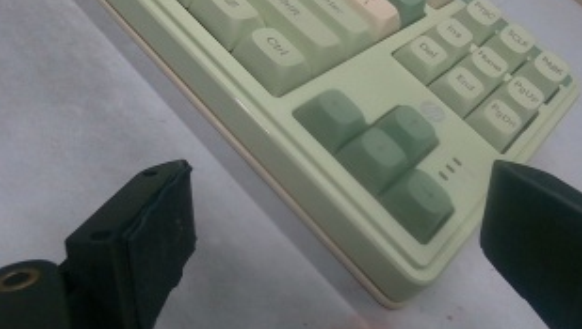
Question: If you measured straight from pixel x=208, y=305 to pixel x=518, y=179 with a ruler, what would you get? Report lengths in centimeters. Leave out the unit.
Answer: 8.4

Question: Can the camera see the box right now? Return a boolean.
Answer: False

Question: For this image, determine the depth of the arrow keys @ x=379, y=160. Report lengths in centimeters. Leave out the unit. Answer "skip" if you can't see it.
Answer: 12.2

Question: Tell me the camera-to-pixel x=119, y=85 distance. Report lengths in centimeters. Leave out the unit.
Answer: 14.3

